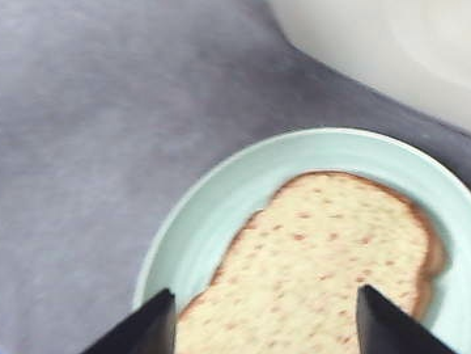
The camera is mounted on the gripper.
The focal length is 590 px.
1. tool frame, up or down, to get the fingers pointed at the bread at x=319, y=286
It's down.
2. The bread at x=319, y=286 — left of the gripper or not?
No
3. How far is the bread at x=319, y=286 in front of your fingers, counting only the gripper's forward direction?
6 in more.
